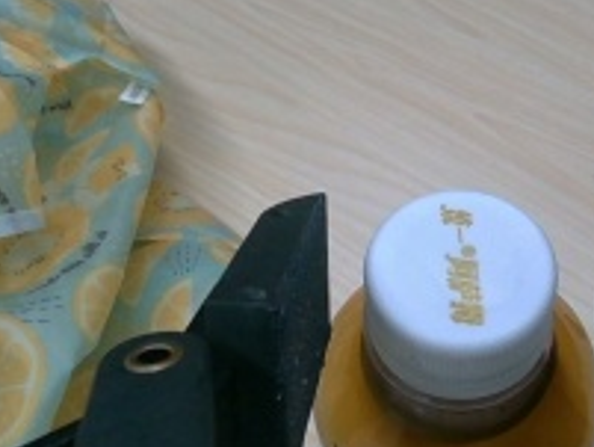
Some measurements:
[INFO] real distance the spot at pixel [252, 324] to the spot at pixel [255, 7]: 38.3 centimetres
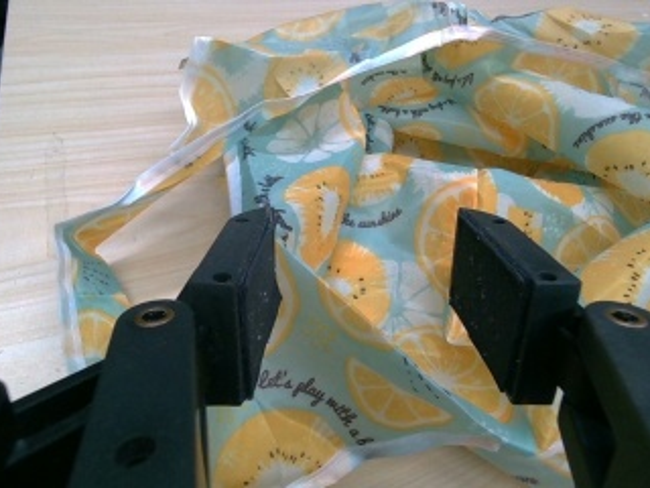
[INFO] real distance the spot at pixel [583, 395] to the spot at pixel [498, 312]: 2.1 centimetres
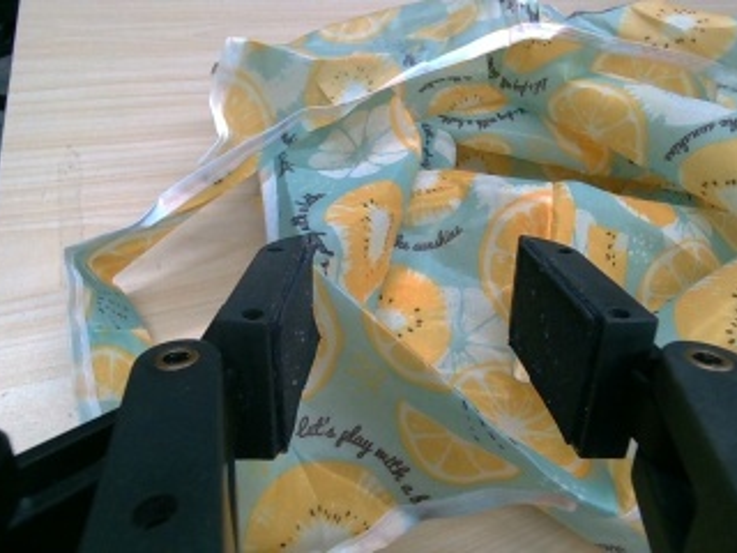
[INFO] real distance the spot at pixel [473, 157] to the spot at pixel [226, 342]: 17.3 centimetres
